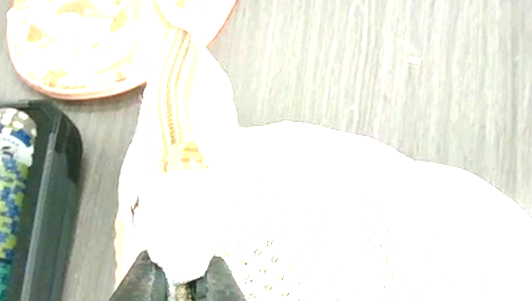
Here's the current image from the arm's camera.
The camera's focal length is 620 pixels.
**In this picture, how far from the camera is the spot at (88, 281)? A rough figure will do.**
Approximately 423 mm

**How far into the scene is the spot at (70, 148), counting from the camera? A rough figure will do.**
Approximately 428 mm

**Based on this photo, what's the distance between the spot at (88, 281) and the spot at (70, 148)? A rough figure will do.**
Approximately 96 mm

